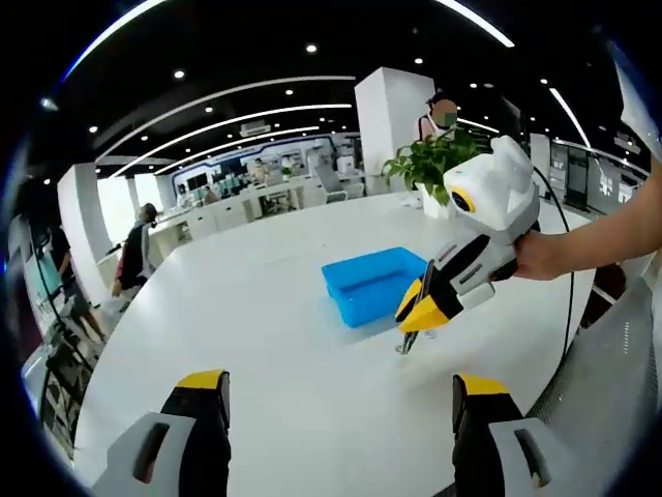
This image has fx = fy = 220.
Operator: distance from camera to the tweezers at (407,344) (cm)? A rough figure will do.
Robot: Approx. 23 cm
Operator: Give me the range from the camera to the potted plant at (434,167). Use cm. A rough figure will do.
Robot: Approx. 62 cm
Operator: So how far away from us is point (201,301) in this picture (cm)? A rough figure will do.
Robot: Approx. 43 cm
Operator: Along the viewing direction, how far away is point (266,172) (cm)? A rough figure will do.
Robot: Approx. 397 cm
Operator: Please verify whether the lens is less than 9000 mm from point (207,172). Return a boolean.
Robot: True
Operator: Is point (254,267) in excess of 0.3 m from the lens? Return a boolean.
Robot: True
